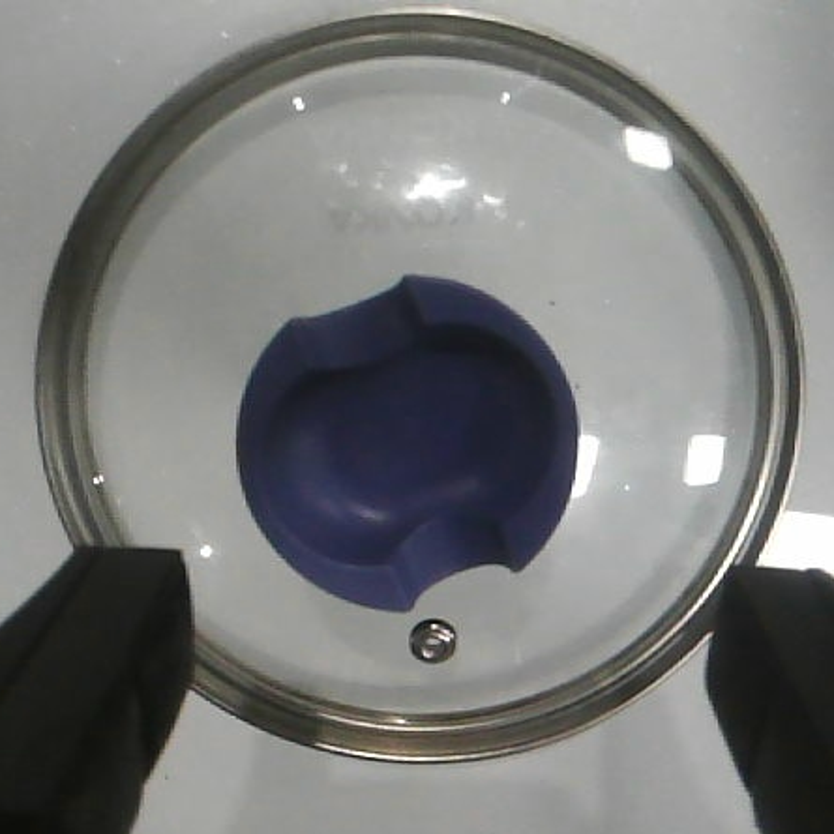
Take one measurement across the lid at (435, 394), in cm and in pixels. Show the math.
True span ~ 17.9 cm
Endpoints: (180, 90), (668, 672)
Apparent span = sqrt((668 - 180)**2 + (672 - 90)**2) = 760 px
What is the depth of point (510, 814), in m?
0.234
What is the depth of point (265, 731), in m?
0.225
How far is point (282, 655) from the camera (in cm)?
23.1
